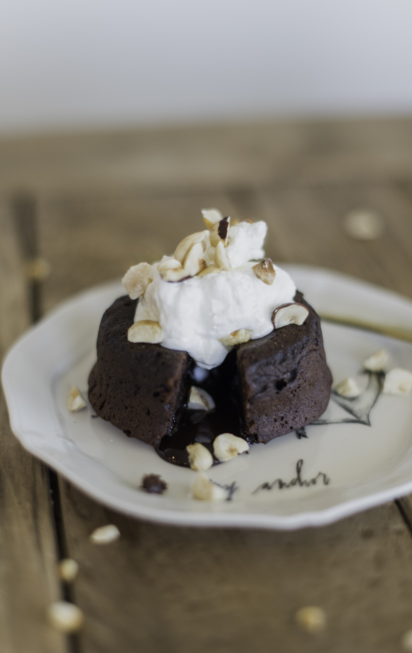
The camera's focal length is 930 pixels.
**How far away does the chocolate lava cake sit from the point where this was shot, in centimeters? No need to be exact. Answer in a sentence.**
In camera coordinates, the chocolate lava cake has a depth of 29 centimeters.

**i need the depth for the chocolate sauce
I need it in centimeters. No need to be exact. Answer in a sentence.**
Seen from the camera, the chocolate sauce lies at a depth of 29 centimeters.

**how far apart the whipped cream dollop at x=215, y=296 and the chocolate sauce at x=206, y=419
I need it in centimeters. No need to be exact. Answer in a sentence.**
The direct distance between the whipped cream dollop at x=215, y=296 and the chocolate sauce at x=206, y=419 works out to 4 centimeters.

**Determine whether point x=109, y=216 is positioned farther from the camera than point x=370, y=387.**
Yes.

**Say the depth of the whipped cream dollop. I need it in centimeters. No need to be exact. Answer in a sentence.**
Relative to the camera, the whipped cream dollop sits at a depth of 27 centimeters.

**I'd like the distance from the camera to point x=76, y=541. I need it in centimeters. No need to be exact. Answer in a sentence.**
In camera coordinates, point x=76, y=541 has a depth of 25 centimeters.

